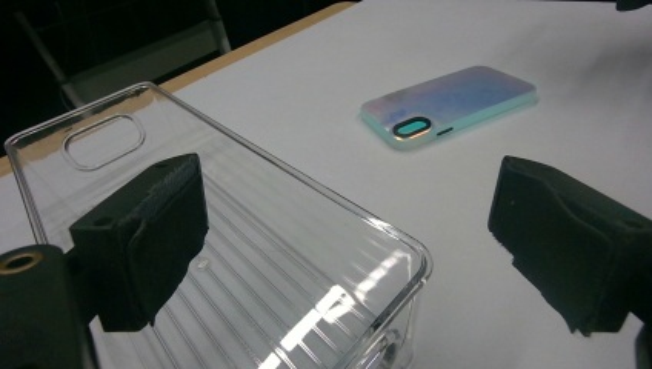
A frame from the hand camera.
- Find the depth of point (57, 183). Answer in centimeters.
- 26.2 cm.
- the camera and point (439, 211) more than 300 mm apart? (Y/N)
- N.
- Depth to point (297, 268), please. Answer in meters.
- 0.198 m.
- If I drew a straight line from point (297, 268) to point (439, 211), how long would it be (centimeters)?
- 9.8 cm.
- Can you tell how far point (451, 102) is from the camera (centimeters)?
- 29.8 cm.
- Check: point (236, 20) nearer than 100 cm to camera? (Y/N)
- N.
